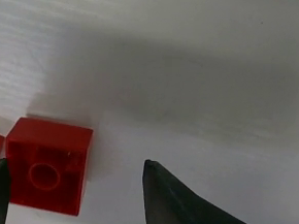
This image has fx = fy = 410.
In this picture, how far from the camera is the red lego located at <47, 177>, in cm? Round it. about 16 cm
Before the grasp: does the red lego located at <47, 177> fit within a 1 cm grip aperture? no
